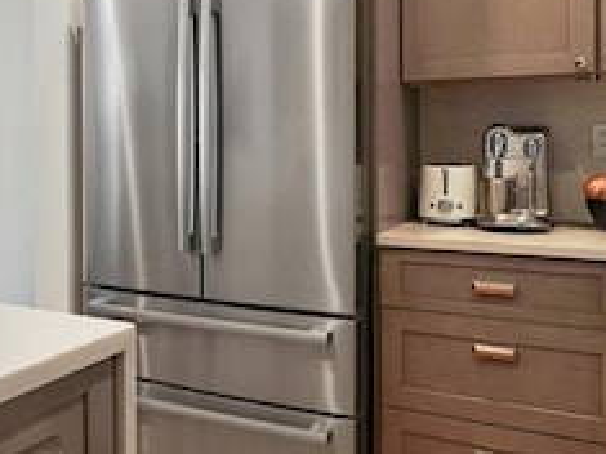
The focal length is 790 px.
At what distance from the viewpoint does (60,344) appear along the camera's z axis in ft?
3.50

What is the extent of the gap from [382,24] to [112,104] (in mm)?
865

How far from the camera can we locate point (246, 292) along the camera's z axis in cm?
242

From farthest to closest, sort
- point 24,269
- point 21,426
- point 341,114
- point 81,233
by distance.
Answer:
point 24,269, point 81,233, point 341,114, point 21,426

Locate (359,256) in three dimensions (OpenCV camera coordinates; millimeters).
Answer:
(141, 76, 2368)

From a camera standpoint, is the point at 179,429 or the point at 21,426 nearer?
the point at 21,426

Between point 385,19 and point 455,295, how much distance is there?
2.73 ft

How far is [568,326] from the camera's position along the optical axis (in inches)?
91.6

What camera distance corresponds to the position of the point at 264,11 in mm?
2300

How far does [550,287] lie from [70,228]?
144 centimetres

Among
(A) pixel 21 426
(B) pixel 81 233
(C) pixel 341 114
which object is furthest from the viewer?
(B) pixel 81 233

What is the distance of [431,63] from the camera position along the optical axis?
263 cm

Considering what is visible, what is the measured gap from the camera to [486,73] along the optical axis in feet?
8.48

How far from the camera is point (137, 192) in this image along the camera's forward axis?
248cm

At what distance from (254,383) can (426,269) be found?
59cm

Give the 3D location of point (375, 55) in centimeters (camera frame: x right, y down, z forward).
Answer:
(20, -50, 237)

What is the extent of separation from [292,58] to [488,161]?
2.69 feet

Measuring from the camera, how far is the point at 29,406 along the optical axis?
97cm

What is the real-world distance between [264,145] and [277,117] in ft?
0.30

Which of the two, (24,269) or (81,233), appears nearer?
(81,233)

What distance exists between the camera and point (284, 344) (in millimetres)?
2397

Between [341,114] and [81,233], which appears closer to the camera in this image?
[341,114]

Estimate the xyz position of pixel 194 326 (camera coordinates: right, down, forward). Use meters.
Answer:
(-0.34, 0.30, 2.48)
